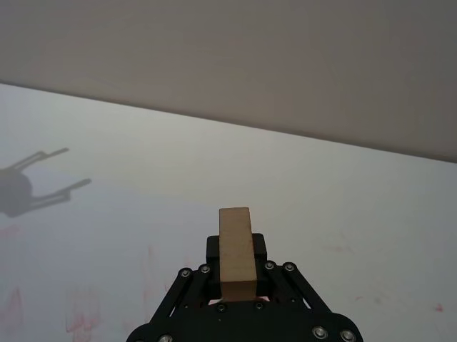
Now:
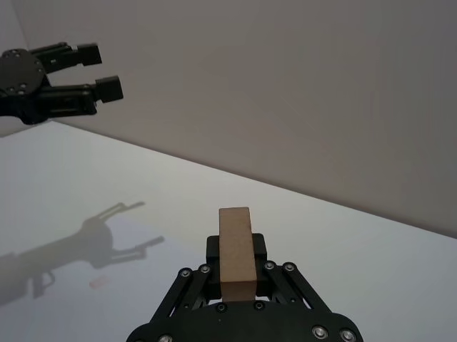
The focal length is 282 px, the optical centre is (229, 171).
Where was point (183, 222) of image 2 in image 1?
[112, 163]
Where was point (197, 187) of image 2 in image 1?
[129, 129]
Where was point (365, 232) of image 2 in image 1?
[300, 153]
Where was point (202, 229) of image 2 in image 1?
[133, 167]
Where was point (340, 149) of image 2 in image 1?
[270, 71]
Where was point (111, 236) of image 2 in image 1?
[30, 185]
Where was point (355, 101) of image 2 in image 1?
[280, 13]
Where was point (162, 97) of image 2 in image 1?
[76, 30]
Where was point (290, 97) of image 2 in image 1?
[214, 15]
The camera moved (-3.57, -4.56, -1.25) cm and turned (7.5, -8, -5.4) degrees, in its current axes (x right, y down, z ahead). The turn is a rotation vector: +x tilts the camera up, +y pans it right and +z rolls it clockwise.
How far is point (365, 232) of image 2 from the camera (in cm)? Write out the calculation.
In image 1: (300, 153)
Lens distortion: small
With the camera's turn undone = (300, 153) rotated by (-7.5, 8, 5.4) degrees = (344, 199)
Shift in y = 199 - 232 = -33 px
Pixels from centre = 199 - 171 = 28 px
Depth = (focal length × move down - pixels from centre × move ahead) / shift = (282 × (-4.56) - 28 × (-1.25)) / (-33) = (-1285.92 - (-35)) / (-33) = -1250.92 / (-33) = 37.9 cm
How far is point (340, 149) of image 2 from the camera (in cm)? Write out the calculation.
In image 1: (270, 71)
Lens distortion: small
With the camera's turn undone = (270, 71) rotated by (-7.5, 8, 5.4) degrees = (317, 114)
Shift in y = 114 - 149 = -35 px
Pixels from centre = 114 - 171 = -57 px
Depth = (focal length × move down - pixels from centre × move ahead) / shift = (282 × (-4.56) - (-57) × (-1.25)) / (-35) = (-1285.92 - 71.25) / (-35) = -1357.17 / (-35) = 38.8 cm
